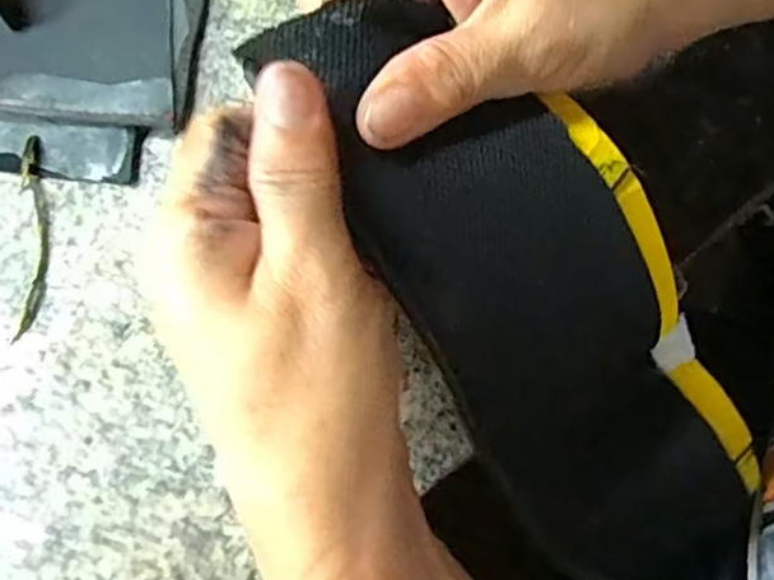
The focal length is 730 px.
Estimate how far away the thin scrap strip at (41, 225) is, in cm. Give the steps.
Edges: (38, 135), (31, 329)
Physical size ≈ 7.3 cm
Size in pixels = sqrt((38 - 31)^2 + (329 - 135)^2) = 194 px
Distance = focal length * physical size / size in pixels = 730 * 7.3 / 194 = 27.5 cm
